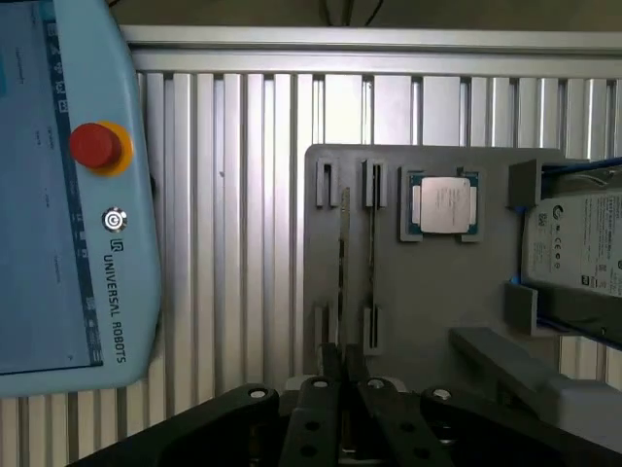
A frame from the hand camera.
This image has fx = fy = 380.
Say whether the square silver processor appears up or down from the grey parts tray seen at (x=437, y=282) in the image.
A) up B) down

A

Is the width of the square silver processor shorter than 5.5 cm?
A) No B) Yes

B

